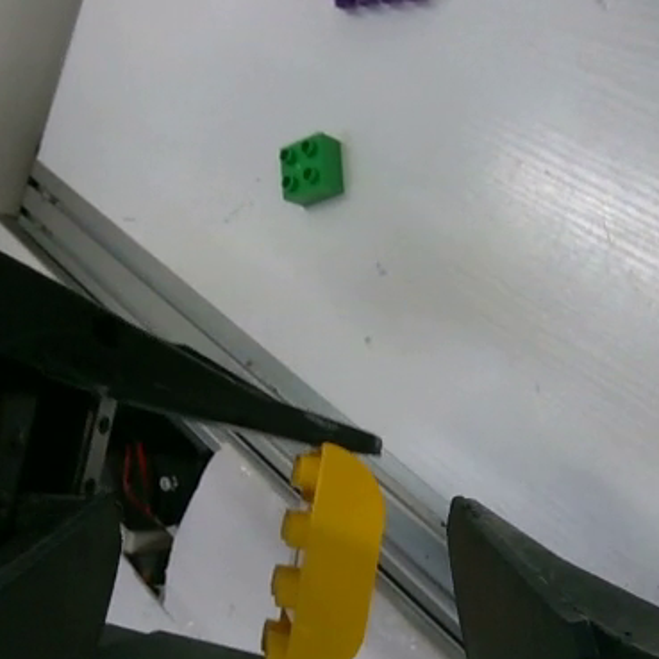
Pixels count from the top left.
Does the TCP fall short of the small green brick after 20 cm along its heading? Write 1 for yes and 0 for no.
1
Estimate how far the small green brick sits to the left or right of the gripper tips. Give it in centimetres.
0.5 cm to the right
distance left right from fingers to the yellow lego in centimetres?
0.9 cm to the right
